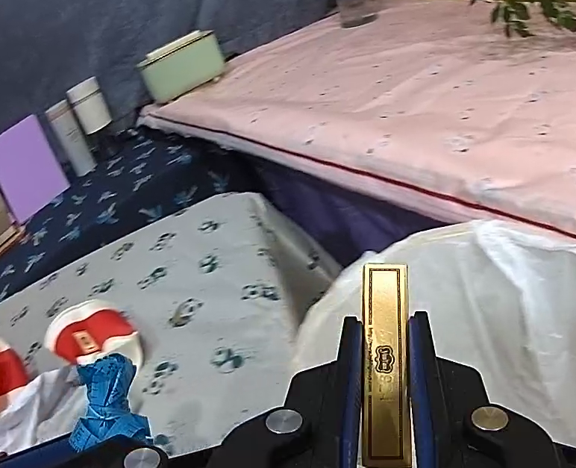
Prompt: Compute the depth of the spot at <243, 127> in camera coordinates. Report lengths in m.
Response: 0.669

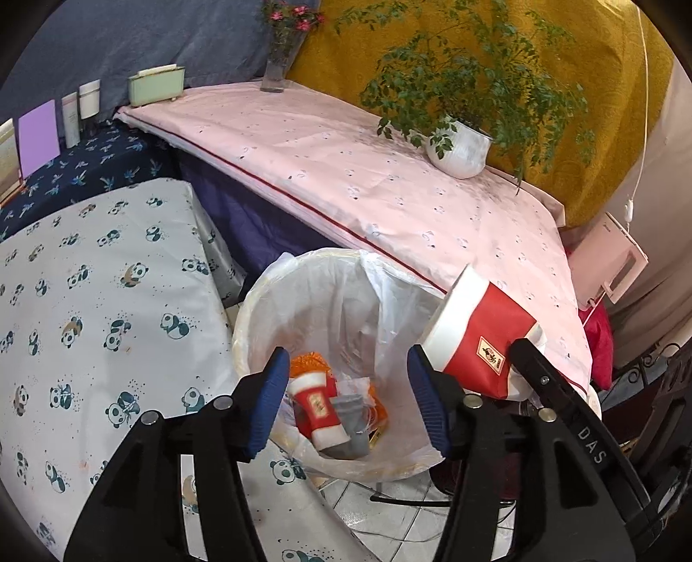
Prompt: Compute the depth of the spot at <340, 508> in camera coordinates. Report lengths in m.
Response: 0.650

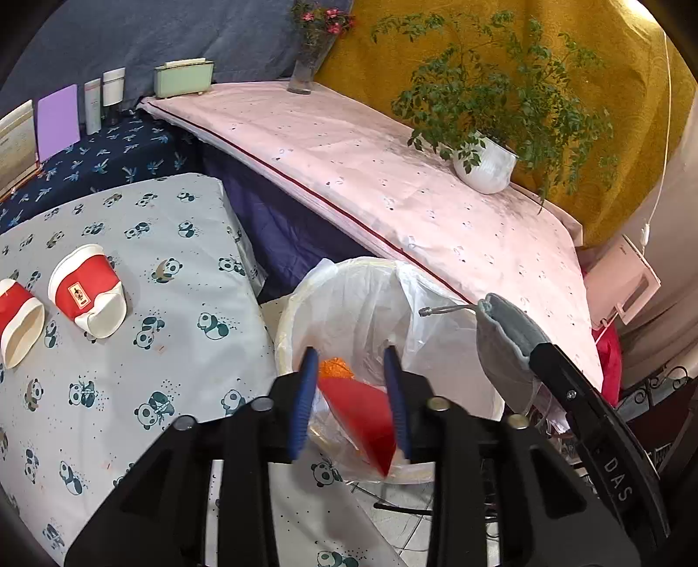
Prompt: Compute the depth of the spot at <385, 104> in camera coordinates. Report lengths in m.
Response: 0.864

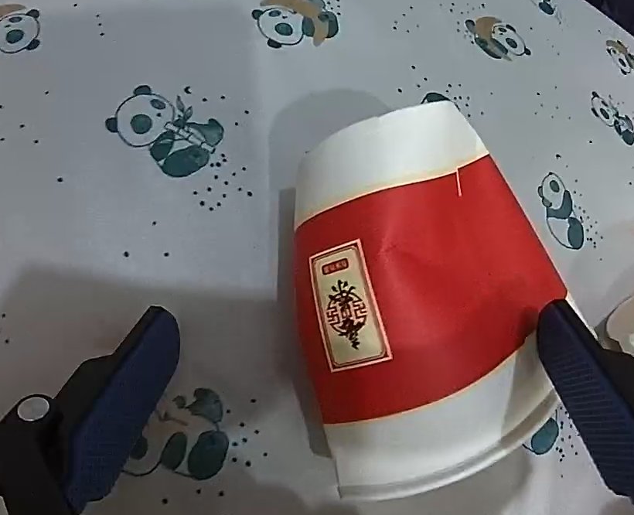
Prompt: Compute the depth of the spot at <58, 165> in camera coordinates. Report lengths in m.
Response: 0.124

